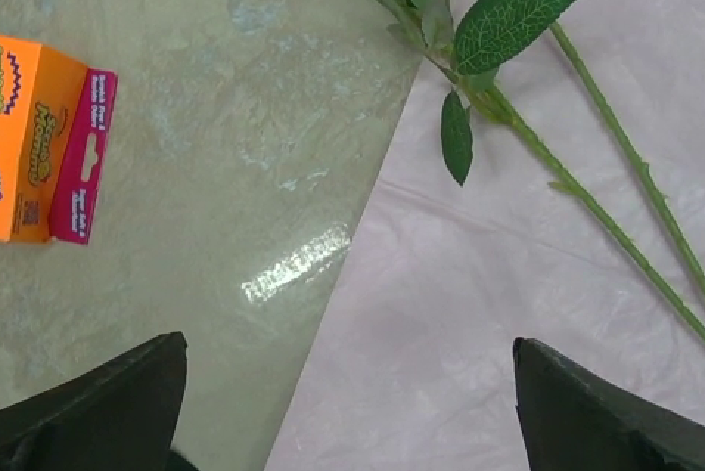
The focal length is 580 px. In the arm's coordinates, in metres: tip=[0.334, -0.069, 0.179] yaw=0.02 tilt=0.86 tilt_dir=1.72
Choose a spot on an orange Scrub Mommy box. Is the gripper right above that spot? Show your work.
Orange Scrub Mommy box: pixel (5, 118)
Going straight down, the gripper lands at: (404, 300)
Error right in the image ≈ -0.200 m
Error up in the image ≈ 0.093 m
Image right, in the arm's axes = (cos(yaw), sin(yaw)) = (cos(0.02), sin(0.02)) = (1.000, 0.020)
Image up, in the arm's axes = (-sin(yaw), cos(yaw)) = (-0.020, 1.000)
Move = error right × image right + error up × image up = -0.200 × (1.000, 0.020) + 0.093 × (-0.020, 1.000) = (-0.202, 0.089) m
Target = tip + move = (0.334, -0.069) + (-0.202, 0.089) = (0.132, 0.020) m
Distance to move = √((-0.202)² + 0.089²) = 0.221 m
Lined up (within 0.02 m)? 0.221 ≥ 0.02, so no
